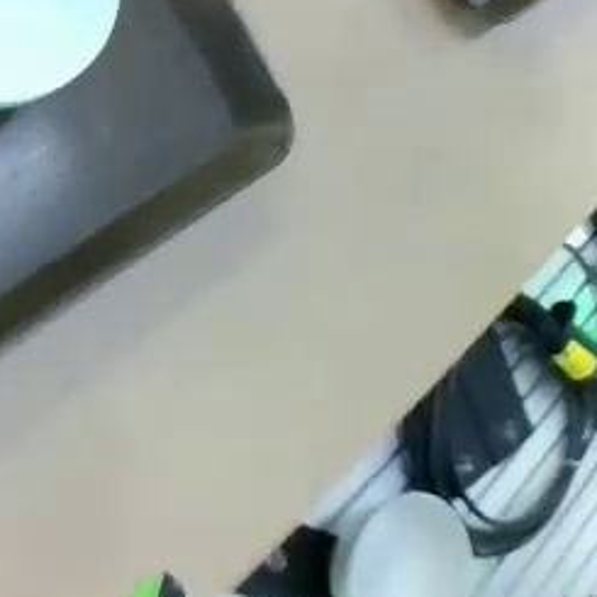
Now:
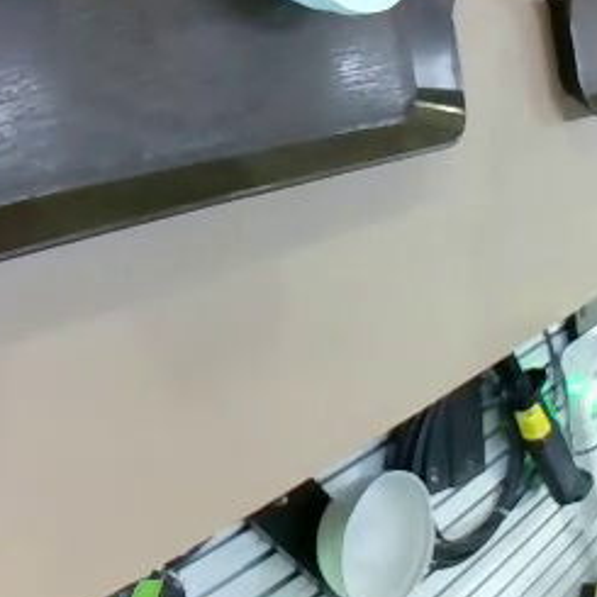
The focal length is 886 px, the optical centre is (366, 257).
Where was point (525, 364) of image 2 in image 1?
[547, 301]
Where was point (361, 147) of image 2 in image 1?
[152, 219]
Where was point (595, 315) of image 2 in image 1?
out of view
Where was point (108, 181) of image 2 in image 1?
out of view
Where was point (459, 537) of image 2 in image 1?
[524, 511]
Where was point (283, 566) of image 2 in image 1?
out of view
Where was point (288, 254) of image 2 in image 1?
[106, 374]
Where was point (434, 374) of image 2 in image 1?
[365, 414]
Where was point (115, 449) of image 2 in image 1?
out of view
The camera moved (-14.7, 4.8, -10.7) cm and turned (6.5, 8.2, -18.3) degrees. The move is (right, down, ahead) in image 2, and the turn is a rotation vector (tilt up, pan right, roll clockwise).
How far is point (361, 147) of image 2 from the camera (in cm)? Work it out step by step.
Same point in image 1: (152, 219)
Lens distortion: small
With the camera's turn undone = (152, 219) rotated by (-6.5, -8.2, 18.3) degrees = (23, 230)
Disparity in x = 23 - 361 = -338 px
Pixels from centre = 23 - 366 = -343 px
Depth = (focal length · move right - pixels from centre · move ahead) / disparity = (886 · (-14.7) - (-343) · (-10.7)) / (-338) = (-13024.2 - 3670.1) / (-338) = -16694.3 / (-338) = 49.4 cm
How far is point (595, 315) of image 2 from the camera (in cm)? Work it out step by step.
Same point in image 1: out of view, so can't triangulate
Depth by eye ≈ 107.0 cm
